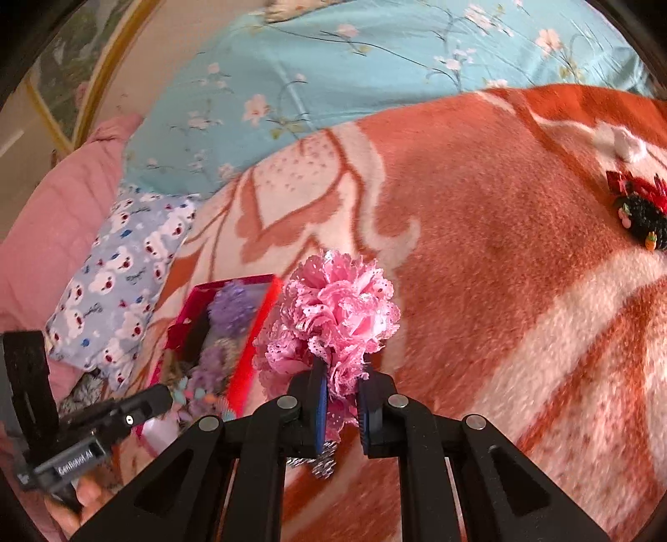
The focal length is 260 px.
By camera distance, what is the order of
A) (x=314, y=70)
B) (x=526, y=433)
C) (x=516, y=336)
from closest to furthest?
(x=526, y=433) < (x=516, y=336) < (x=314, y=70)

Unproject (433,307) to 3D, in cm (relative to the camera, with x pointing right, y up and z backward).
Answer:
(8.2, -1.9, -21.1)

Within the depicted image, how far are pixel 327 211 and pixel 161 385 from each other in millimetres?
309

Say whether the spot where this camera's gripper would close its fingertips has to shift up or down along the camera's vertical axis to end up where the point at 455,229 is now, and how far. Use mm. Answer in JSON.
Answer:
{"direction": "up", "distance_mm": 94}

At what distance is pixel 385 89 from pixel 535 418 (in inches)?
18.63

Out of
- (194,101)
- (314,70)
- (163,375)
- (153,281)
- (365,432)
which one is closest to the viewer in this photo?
(365,432)

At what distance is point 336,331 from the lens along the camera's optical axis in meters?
0.100

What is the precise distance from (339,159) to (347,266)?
33.5cm

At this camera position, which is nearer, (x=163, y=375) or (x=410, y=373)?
(x=410, y=373)

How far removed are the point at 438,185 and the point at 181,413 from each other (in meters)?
0.434

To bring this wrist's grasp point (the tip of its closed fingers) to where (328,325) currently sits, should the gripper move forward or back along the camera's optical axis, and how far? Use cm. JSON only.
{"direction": "back", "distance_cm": 2.7}

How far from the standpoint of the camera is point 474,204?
23.6 centimetres

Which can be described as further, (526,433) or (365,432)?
(526,433)

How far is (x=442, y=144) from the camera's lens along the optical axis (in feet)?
1.006

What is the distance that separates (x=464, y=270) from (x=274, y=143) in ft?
1.444

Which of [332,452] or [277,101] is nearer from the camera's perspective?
[332,452]

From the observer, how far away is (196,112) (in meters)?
0.393

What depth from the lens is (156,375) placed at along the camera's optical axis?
0.319 meters

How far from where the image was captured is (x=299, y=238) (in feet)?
1.202

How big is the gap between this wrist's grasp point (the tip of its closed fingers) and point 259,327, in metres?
0.165

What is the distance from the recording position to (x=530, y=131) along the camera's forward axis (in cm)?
23.0

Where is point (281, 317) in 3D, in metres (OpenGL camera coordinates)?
(-0.029, -0.016, -0.126)

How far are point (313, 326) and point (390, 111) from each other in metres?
0.378

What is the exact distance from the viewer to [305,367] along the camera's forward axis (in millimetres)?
117

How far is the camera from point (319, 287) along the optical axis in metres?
0.117

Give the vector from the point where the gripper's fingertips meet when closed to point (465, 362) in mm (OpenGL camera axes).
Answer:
(90, -19, -34)

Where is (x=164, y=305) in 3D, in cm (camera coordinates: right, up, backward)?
(-40.5, -4.5, -49.7)
